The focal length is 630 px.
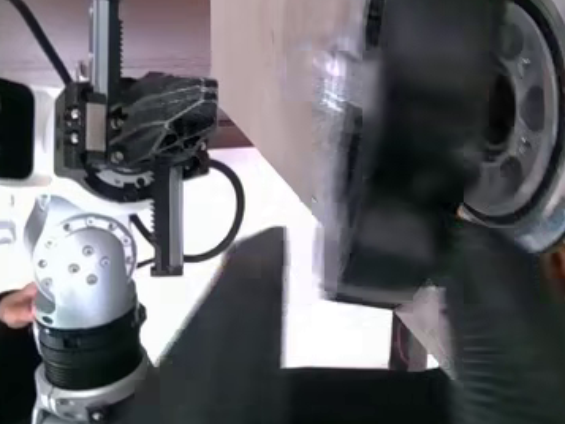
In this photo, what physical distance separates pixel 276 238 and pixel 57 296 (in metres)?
0.293

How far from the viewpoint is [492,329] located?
75 millimetres

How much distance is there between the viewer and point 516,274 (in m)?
0.080

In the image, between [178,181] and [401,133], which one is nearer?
[401,133]

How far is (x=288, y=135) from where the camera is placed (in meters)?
0.413

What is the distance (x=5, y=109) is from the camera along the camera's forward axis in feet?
0.859

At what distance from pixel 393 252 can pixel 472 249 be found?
13 mm

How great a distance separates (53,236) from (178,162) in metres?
0.112

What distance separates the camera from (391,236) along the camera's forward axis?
0.092m

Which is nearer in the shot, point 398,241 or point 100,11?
point 398,241

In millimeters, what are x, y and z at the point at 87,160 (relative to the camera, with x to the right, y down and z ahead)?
(-81, -21, 265)

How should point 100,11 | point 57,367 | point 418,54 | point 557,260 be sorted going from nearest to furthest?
point 418,54 → point 557,260 → point 100,11 → point 57,367

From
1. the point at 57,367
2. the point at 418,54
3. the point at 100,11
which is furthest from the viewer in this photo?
the point at 57,367

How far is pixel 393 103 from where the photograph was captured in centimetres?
8.4

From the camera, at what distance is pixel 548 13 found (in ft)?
0.406

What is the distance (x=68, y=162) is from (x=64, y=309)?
0.411 ft

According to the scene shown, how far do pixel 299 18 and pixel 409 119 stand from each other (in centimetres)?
30.5

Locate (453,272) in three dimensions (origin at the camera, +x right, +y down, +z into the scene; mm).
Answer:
(23, 8, 83)

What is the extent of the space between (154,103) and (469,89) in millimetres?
205

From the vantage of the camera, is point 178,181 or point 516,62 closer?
point 516,62

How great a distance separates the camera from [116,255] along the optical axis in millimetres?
365

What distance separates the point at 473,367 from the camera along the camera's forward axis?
74 millimetres

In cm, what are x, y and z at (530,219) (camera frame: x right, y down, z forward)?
(5.4, 0.2, 13.5)
